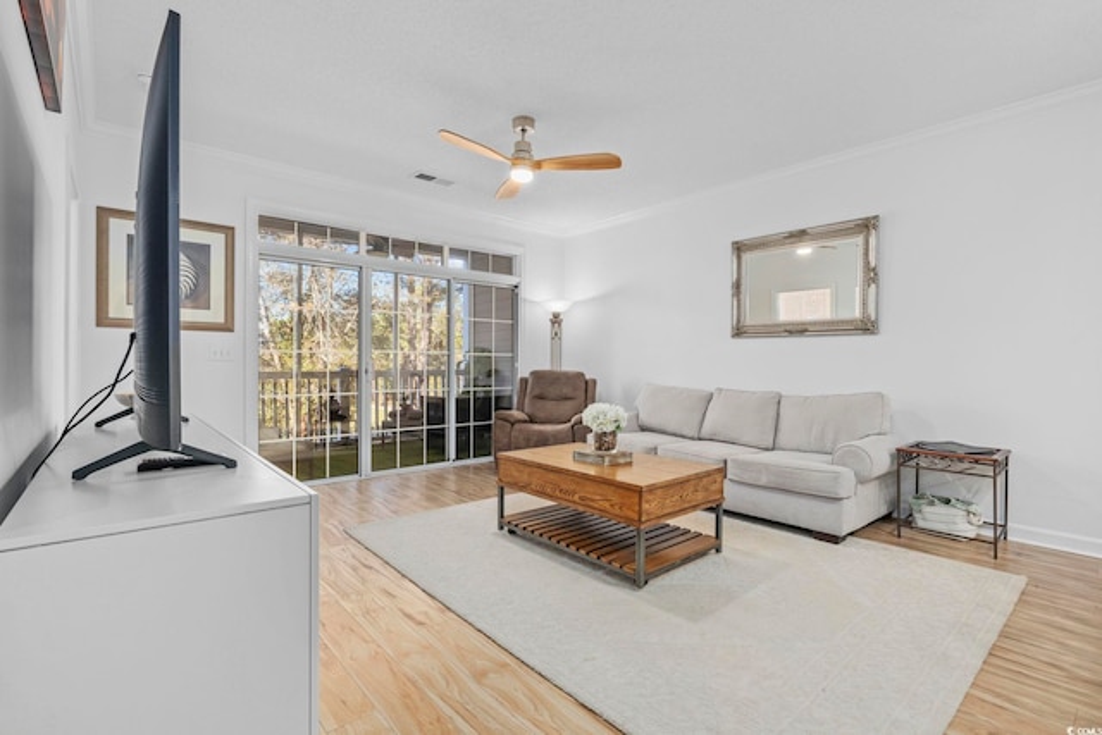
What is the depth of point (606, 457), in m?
3.154
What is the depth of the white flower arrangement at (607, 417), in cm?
322.5
